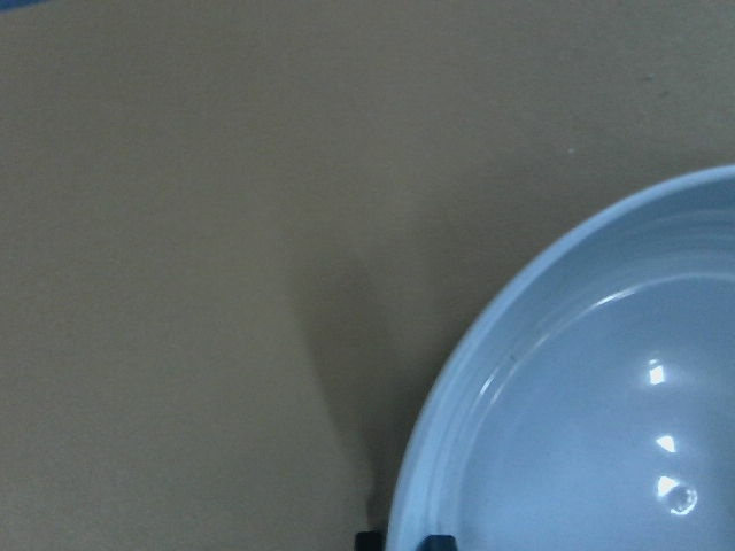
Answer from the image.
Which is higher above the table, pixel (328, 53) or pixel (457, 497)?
pixel (457, 497)
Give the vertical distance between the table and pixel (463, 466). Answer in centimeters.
2.0
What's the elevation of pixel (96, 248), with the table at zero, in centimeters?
0.0
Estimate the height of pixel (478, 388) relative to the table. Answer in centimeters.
2.0
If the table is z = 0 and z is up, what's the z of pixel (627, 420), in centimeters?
2.2
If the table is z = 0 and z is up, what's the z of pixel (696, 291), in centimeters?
2.4
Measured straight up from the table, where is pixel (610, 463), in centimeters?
2.3
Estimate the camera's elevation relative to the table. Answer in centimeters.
16.7
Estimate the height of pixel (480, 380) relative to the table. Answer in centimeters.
2.0
